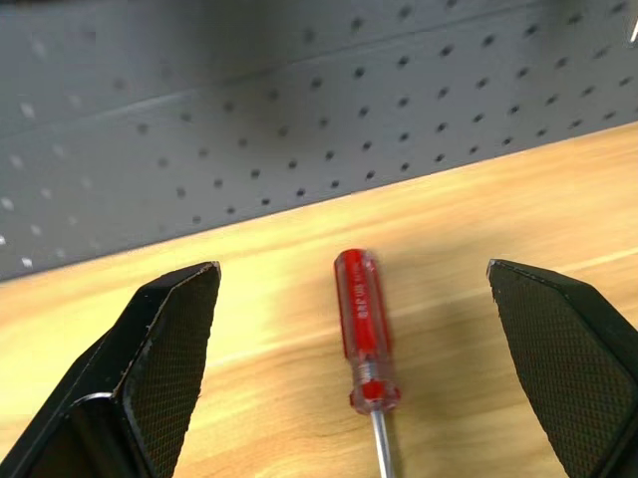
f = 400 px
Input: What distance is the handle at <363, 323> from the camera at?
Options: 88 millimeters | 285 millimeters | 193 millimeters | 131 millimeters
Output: 193 millimeters
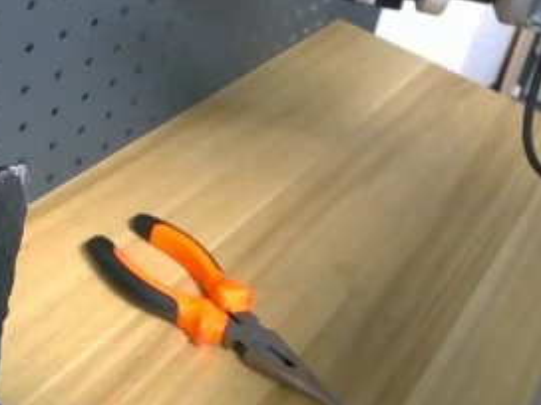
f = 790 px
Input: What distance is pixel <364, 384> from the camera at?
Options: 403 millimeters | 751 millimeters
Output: 403 millimeters
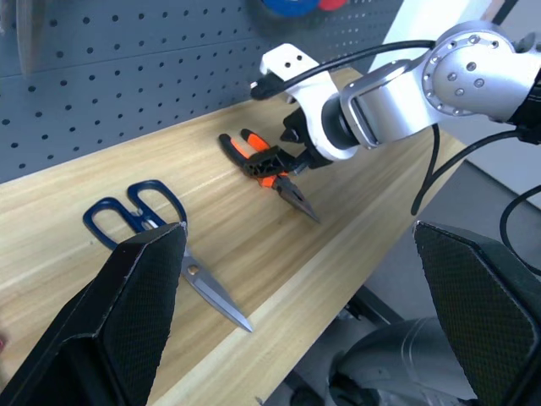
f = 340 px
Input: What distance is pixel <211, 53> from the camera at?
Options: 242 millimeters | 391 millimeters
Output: 391 millimeters
